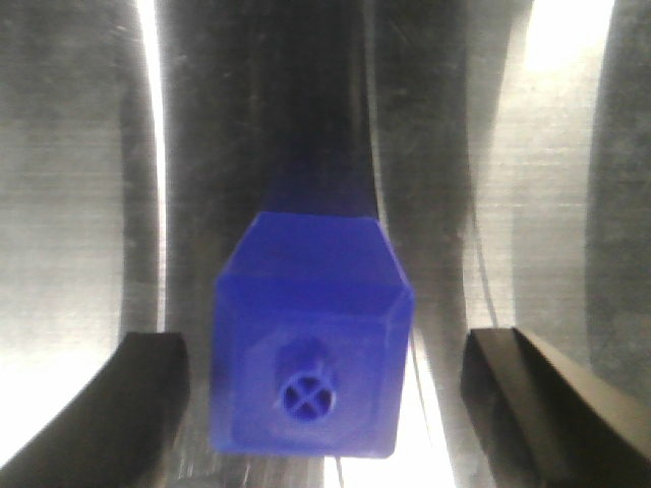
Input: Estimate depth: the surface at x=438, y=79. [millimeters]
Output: Approximately 173mm.
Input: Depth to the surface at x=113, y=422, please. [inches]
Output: 3.1in from the camera.
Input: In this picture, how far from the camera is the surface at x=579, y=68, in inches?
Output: The surface at x=579, y=68 sits about 6.8in away.
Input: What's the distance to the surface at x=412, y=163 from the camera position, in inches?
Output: 7.1in or so.
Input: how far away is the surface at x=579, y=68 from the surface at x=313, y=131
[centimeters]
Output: Around 9.2cm.
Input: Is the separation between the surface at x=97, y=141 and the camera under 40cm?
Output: Yes.
